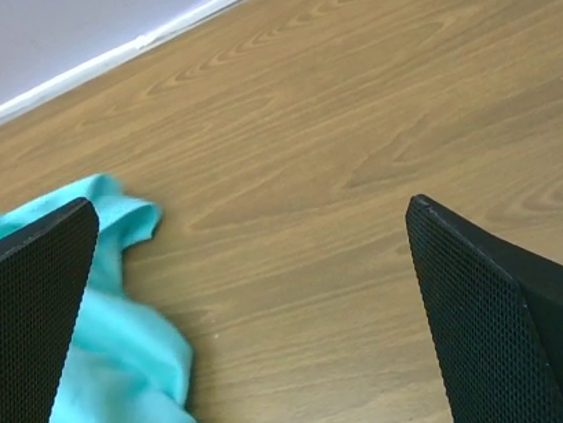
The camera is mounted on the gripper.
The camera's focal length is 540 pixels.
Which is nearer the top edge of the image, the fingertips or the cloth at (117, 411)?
the fingertips
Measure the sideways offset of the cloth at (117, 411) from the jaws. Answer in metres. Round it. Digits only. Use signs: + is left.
+0.08
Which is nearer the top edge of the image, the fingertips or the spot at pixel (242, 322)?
the fingertips
